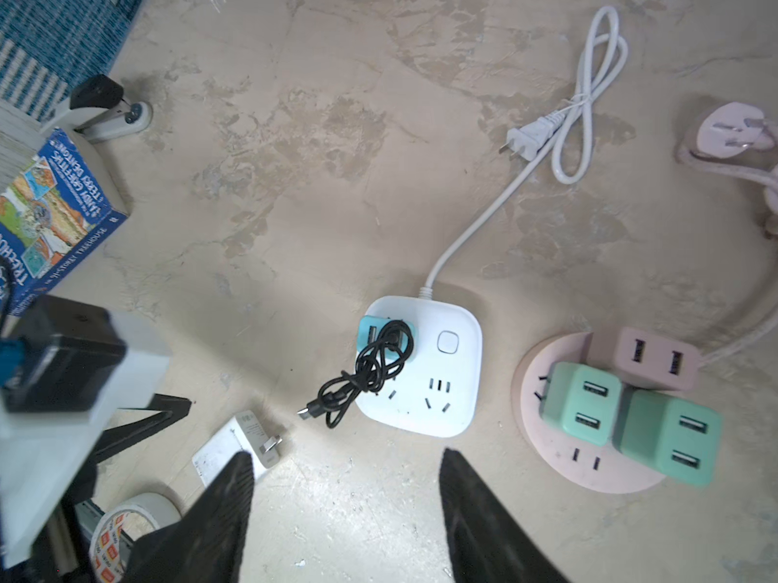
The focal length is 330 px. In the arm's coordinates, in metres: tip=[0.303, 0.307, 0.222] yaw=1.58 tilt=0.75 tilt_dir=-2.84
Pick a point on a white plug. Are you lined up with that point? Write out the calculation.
White plug: pixel (729, 132)
Going straight down, the gripper lands at: (401, 411)
Error right in the image ≈ 0.245 m
Error up in the image ≈ 0.185 m
Image right, in the arm's axes = (cos(yaw), sin(yaw)) = (cos(1.58), sin(1.58)) = (-0.009, 1.000)
Image up, in the arm's axes = (-sin(yaw), cos(yaw)) = (-1.000, -0.009)
Move = error right × image right + error up × image up = 0.245 × (-0.009, 1.000) + 0.185 × (-1.000, -0.009) = (-0.187, 0.243) m
New position = tip + move = (0.303, 0.307) + (-0.187, 0.243) = (0.116, 0.550) m
Distance to move = √((-0.187)² + 0.243²) = 0.307 m
Lined up (within 0.02 m)? 0.307 ≥ 0.02, so no
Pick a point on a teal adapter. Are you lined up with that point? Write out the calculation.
Teal adapter: pixel (583, 389)
Going straight down, the gripper lands at: (401, 411)
Error right in the image ≈ 0.111 m
Error up in the image ≈ 0.018 m
Image right, in the arm's axes = (cos(yaw), sin(yaw)) = (cos(1.58), sin(1.58)) = (-0.009, 1.000)
Image up, in the arm's axes = (-sin(yaw), cos(yaw)) = (-1.000, -0.009)
Move = error right × image right + error up × image up = 0.111 × (-0.009, 1.000) + 0.018 × (-1.000, -0.009) = (-0.019, 0.111) m
New position = tip + move = (0.303, 0.307) + (-0.019, 0.111) = (0.284, 0.418) m
Distance to move = √((-0.019)² + 0.111²) = 0.113 m
Lined up (within 0.02 m)? 0.113 ≥ 0.02, so no
